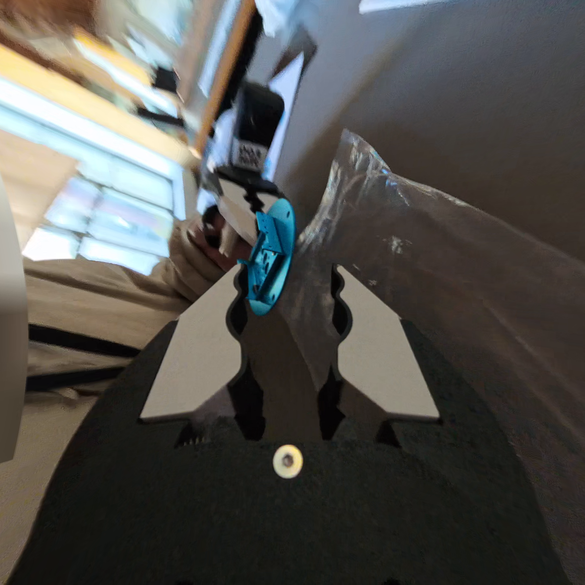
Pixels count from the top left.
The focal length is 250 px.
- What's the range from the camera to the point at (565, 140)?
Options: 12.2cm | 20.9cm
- 12.2cm
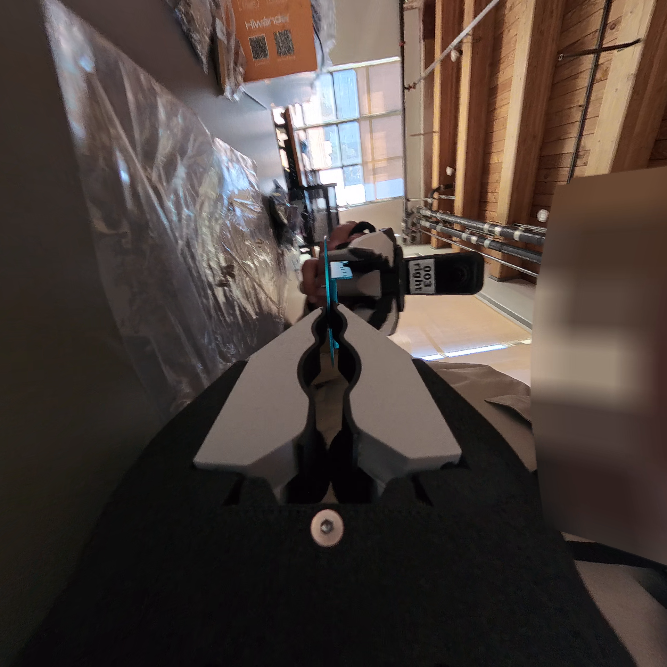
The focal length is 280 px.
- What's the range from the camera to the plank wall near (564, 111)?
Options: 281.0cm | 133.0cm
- 281.0cm
